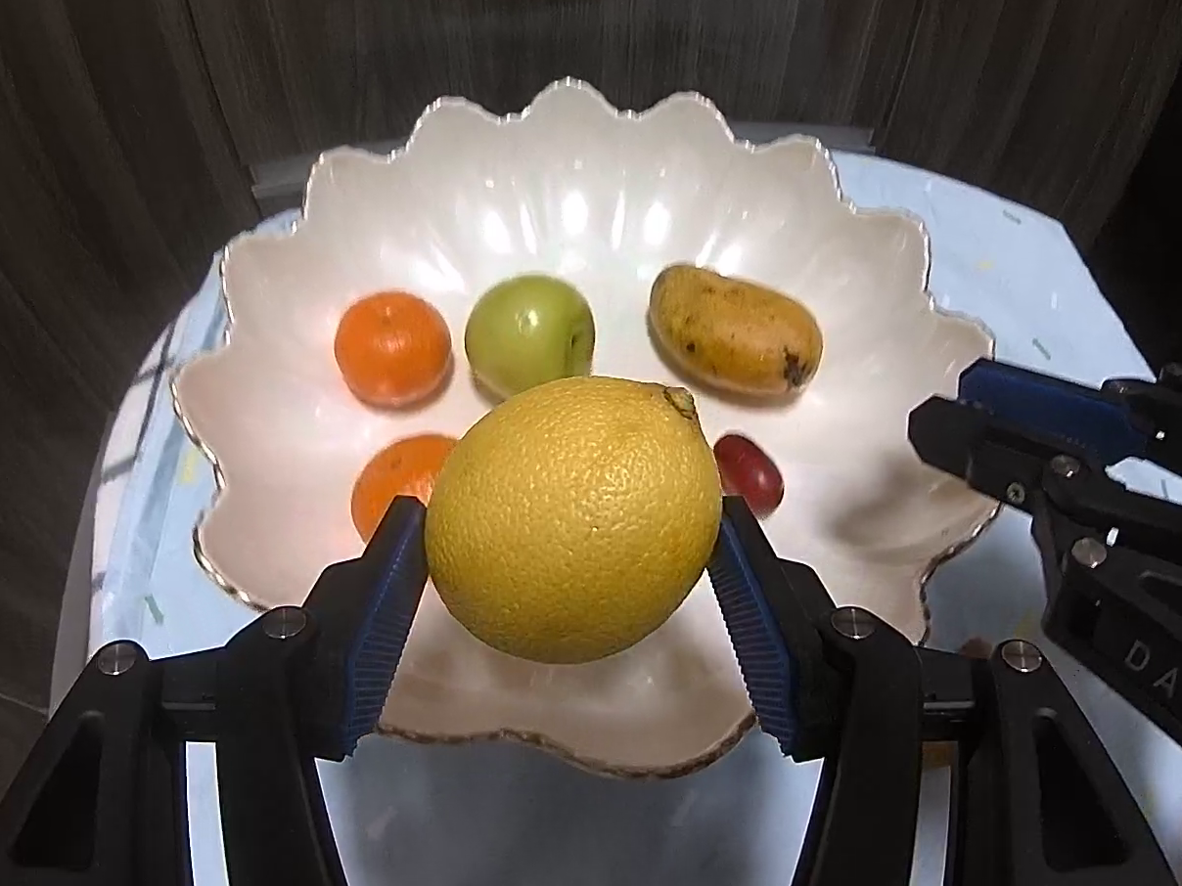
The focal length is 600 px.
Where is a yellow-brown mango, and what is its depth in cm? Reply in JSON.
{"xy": [736, 331], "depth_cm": 21.8}
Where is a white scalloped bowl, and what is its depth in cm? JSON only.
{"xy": [574, 158], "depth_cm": 28.1}
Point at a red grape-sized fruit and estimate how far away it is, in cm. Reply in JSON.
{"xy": [749, 465], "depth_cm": 20.2}
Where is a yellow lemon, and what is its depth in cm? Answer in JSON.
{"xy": [574, 516], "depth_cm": 9.3}
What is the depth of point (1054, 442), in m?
0.097
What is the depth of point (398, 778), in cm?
15.1
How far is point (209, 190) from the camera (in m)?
0.465
